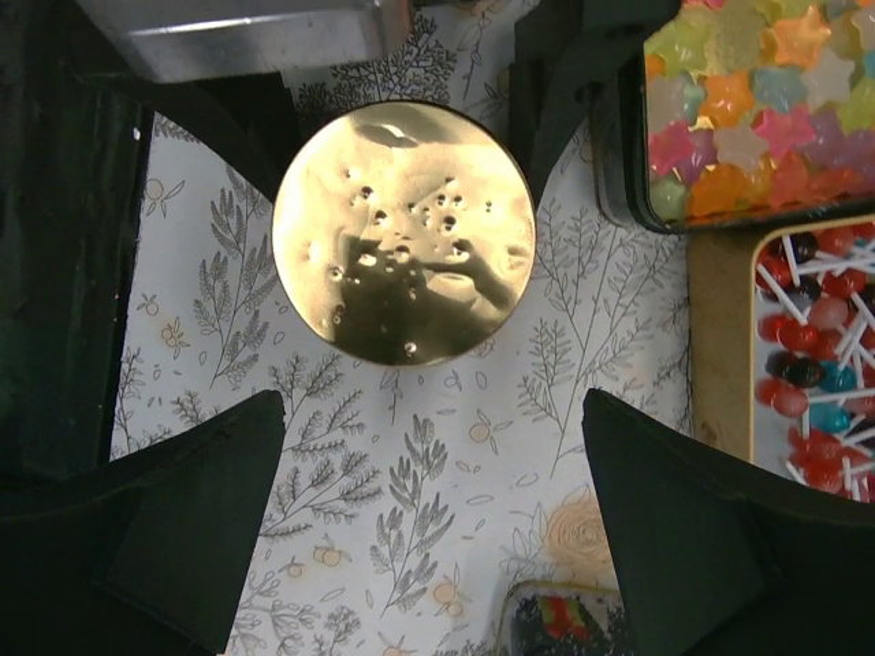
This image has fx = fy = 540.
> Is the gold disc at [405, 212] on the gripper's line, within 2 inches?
Yes.
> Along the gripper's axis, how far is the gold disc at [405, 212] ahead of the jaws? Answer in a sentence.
Along the gripper's pointing direction, the gold disc at [405, 212] lies ahead of the fingertips by 5.2 centimeters.
